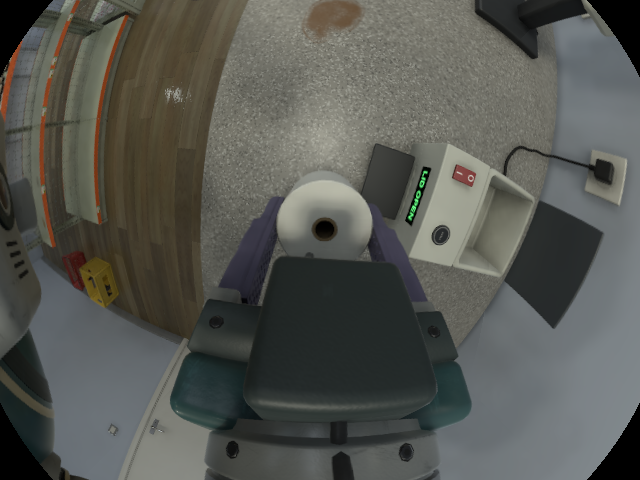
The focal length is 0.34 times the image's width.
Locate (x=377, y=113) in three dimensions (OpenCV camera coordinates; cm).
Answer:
(7.6, -16.7, 24.6)

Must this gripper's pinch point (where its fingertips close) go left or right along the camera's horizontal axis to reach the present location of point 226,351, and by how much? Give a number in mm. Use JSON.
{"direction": "left", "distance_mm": 28}

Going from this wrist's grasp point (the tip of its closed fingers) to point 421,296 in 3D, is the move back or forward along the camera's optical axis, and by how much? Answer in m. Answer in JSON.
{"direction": "back", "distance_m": 0.083}

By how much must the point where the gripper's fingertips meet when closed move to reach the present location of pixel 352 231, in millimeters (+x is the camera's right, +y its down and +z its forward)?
(17, 19, -35)

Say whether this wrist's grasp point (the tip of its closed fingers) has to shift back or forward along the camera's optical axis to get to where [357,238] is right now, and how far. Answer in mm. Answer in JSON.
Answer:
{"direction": "back", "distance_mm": 33}

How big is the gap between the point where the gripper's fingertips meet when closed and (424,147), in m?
0.161

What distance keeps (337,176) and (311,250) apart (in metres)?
0.056

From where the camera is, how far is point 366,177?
0.258m

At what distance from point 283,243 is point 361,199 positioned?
5.5cm

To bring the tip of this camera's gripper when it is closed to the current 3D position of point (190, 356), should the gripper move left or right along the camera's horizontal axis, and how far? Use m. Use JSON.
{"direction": "left", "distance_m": 0.038}

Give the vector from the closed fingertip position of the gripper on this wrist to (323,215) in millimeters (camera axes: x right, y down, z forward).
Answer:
(-1, 9, -39)

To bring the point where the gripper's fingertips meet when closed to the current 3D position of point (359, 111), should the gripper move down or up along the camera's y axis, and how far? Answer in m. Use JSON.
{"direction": "up", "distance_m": 0.144}

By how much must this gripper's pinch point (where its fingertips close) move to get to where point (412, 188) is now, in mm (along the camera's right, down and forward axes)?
(110, -39, 77)

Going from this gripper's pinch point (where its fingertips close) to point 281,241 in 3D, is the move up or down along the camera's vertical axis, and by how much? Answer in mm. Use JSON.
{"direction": "down", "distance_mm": 25}

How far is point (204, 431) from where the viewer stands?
1026 mm

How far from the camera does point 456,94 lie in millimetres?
224

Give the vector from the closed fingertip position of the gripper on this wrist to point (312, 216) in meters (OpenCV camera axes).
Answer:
(-0.007, 0.010, -0.039)

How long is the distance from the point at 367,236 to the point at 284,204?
0.179 feet

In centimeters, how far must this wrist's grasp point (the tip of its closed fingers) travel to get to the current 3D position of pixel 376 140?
16.1

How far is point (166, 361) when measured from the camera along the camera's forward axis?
144.9 centimetres
